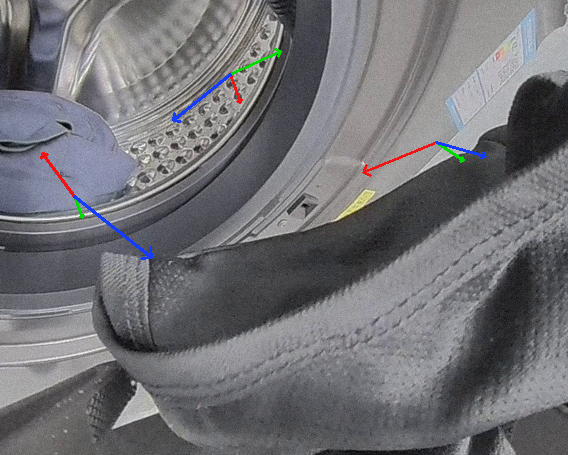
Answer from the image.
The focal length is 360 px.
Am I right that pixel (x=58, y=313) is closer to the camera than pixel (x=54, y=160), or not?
Yes.
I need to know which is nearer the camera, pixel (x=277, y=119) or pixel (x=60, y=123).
Pixel (x=277, y=119).
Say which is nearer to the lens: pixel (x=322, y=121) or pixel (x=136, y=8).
Pixel (x=322, y=121).
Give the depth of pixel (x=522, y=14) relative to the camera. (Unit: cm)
About 21.6 cm.
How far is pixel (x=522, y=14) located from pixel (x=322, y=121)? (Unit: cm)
About 19.0 cm.
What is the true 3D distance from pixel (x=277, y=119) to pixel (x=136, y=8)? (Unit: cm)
About 27.6 cm.
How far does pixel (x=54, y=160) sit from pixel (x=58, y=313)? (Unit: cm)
About 15.9 cm.
